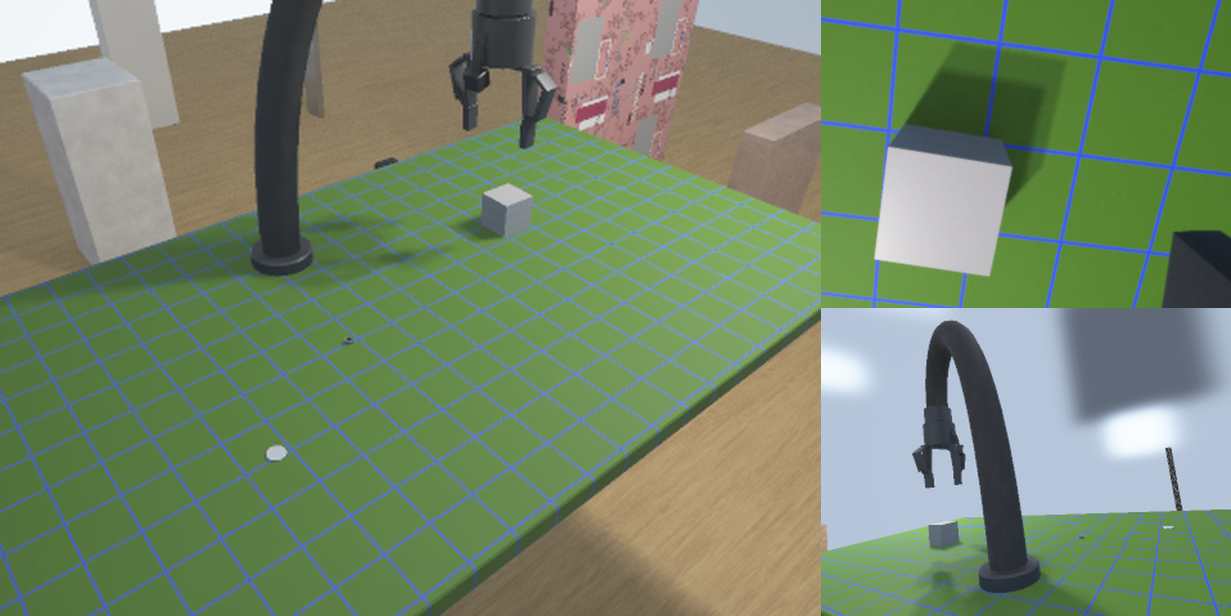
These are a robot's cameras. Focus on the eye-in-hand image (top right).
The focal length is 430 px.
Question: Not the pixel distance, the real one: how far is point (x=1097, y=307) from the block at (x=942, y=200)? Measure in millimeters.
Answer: about 142 mm

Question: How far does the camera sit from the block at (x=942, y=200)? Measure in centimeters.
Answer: about 19 cm

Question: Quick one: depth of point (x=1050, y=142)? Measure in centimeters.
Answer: about 25 cm

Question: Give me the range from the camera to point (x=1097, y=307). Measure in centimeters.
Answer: about 28 cm

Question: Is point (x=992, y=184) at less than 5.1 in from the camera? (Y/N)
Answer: N

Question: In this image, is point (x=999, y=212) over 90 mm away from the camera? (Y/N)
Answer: Y

